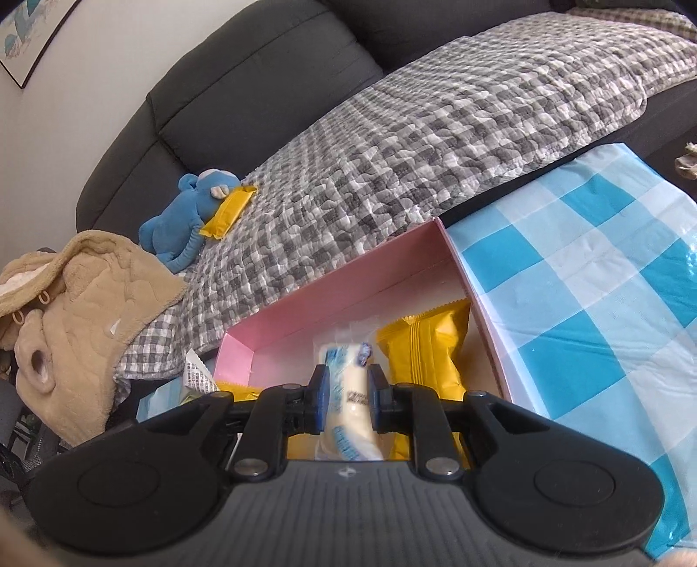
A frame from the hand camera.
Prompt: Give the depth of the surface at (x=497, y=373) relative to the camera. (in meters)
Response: 0.151 metres

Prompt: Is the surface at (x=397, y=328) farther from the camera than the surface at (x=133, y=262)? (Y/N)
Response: N

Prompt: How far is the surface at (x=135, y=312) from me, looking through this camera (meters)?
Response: 0.517 metres

